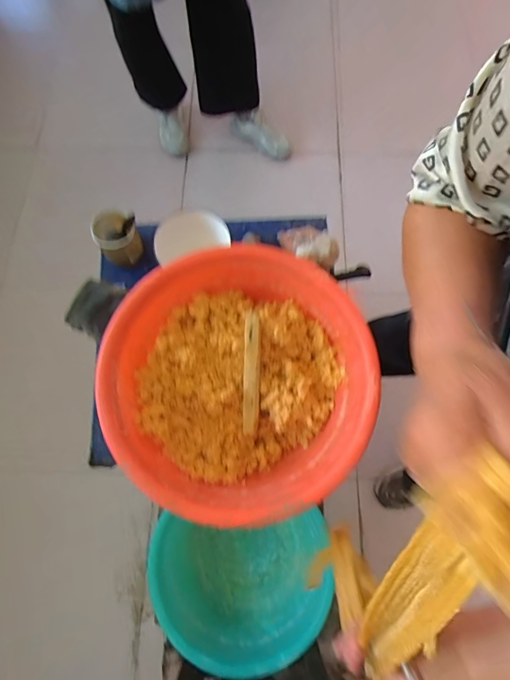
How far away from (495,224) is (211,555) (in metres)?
1.071

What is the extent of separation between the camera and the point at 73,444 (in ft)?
3.863

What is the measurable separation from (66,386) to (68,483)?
316 millimetres

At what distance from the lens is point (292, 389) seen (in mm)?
645

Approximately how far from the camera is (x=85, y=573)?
1.109m

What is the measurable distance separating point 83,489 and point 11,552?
261mm

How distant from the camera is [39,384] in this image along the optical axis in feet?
3.874

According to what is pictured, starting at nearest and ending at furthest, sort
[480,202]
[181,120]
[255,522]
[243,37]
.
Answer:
[480,202]
[255,522]
[243,37]
[181,120]

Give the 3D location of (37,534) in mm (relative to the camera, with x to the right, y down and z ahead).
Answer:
(-688, 613, 1146)

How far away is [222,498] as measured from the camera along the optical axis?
1.804 ft

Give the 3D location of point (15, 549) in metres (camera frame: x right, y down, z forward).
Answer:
(-0.742, 0.649, 1.124)

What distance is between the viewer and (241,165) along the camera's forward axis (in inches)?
61.22

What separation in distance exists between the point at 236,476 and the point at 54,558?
90.2cm

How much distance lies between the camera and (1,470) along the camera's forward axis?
1162 millimetres

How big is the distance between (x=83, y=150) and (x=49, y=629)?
1726 millimetres

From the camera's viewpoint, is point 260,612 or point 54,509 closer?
point 260,612

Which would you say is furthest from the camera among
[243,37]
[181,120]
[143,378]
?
[181,120]

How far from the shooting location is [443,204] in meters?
0.304

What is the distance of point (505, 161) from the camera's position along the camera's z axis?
23.9cm

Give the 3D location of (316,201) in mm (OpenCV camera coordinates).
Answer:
(297, -667, 1744)

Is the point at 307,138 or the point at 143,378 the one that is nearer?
the point at 143,378

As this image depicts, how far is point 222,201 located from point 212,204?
0.045 meters

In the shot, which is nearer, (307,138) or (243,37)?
(243,37)
